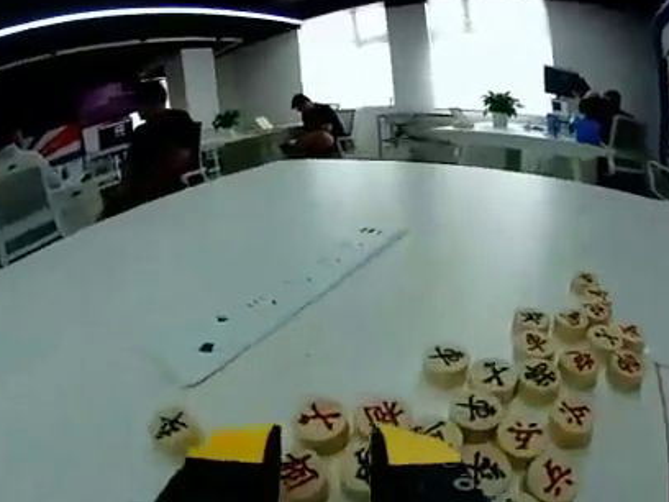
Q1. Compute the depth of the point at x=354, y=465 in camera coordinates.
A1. 0.12 m from the camera.

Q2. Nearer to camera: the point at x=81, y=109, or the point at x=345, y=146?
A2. That's the point at x=81, y=109.

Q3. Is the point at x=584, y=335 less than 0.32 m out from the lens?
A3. yep

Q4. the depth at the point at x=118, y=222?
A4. It's about 0.58 m away.

